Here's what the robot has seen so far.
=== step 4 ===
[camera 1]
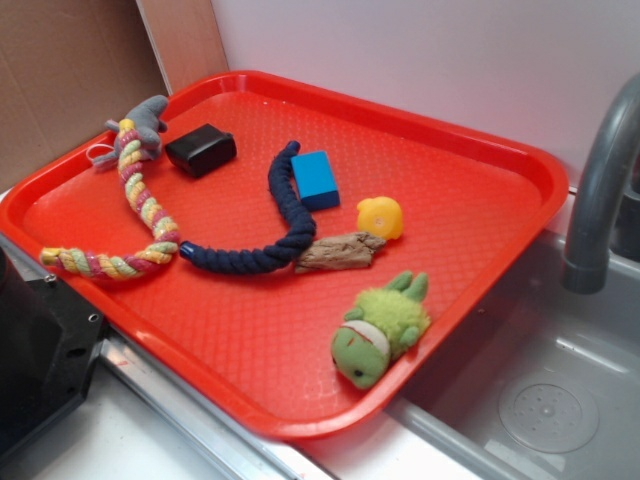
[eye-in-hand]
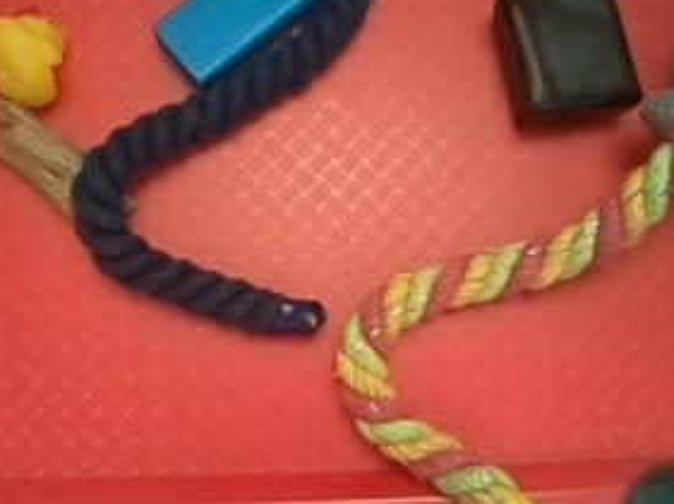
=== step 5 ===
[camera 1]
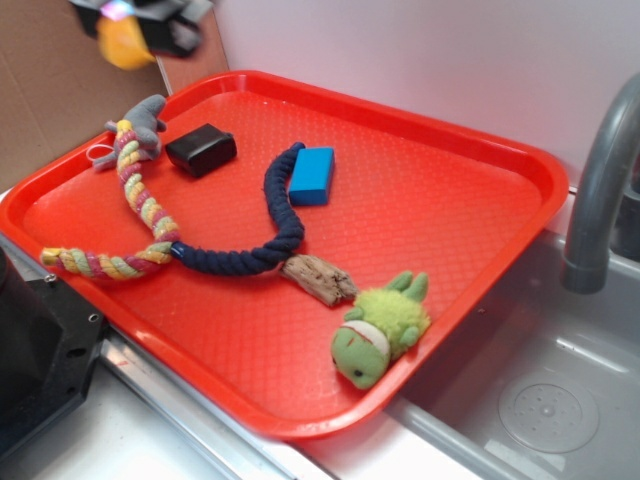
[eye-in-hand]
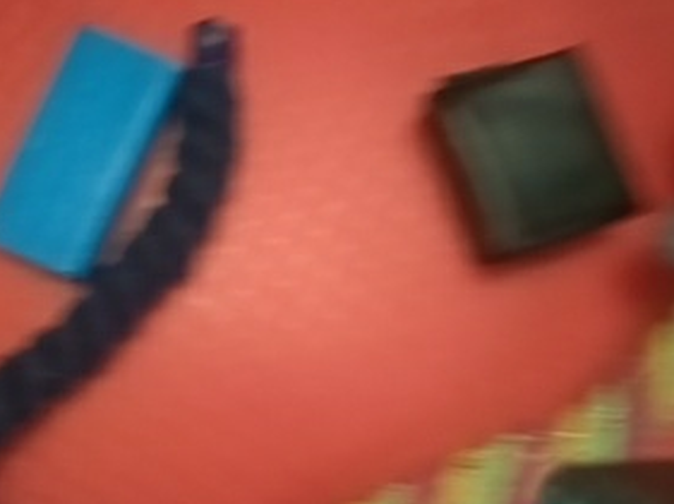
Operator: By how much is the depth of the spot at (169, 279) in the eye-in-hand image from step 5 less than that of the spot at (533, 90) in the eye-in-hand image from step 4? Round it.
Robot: 9 cm.
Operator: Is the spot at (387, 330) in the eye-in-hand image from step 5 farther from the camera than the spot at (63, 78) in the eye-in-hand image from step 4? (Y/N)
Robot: N.
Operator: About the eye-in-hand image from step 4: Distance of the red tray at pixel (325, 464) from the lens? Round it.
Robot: About 30 cm.
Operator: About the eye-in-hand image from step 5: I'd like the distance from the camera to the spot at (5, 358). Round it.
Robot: About 22 cm.
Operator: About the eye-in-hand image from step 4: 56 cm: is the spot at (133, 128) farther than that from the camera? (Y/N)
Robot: N.
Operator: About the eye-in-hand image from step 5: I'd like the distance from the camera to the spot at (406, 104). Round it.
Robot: About 24 cm.
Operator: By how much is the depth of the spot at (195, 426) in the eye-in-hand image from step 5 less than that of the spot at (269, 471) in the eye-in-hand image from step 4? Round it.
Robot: 8 cm.
